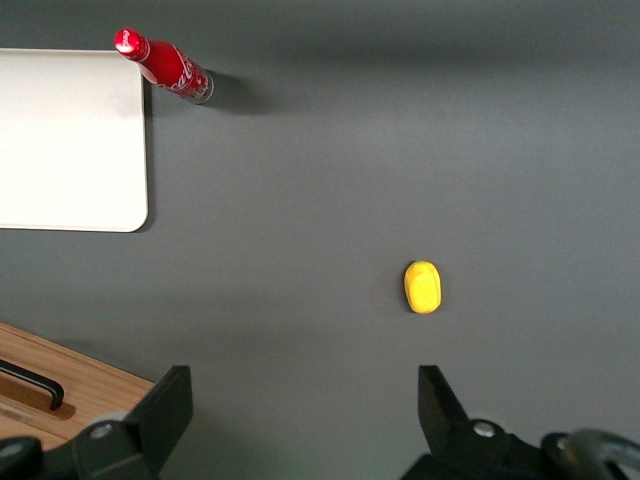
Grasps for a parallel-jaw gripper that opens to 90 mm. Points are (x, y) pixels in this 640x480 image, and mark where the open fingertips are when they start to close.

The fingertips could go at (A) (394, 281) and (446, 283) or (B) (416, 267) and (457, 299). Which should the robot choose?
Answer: A

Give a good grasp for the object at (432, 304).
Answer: [[397, 286], [442, 284]]

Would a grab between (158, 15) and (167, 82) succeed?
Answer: No

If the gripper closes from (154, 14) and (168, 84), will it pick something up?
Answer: No

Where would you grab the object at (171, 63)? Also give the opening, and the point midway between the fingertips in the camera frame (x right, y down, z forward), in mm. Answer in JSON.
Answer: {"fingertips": [[138, 77], [161, 38]], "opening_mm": 50, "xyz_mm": [-191, -200, 418]}

